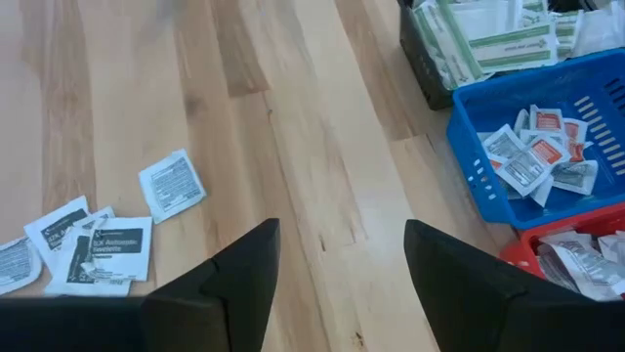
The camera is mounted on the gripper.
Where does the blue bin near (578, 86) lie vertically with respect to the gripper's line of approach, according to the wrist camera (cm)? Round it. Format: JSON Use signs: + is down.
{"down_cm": -3}
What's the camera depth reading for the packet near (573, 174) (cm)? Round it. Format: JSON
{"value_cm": 27}
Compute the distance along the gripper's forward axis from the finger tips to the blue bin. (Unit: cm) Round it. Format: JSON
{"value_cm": 19}
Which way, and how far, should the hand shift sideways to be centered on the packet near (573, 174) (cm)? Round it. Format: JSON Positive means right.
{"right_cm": 21}
